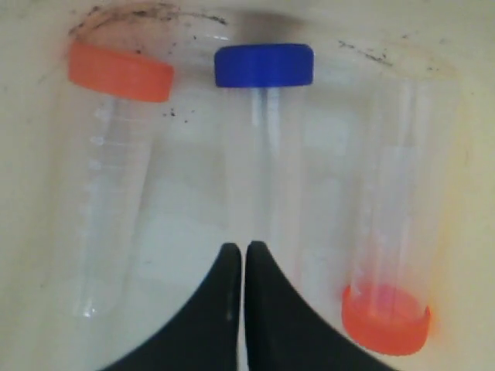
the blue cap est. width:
1.4 cm.
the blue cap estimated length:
3.5 cm.
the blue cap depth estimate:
12.7 cm.
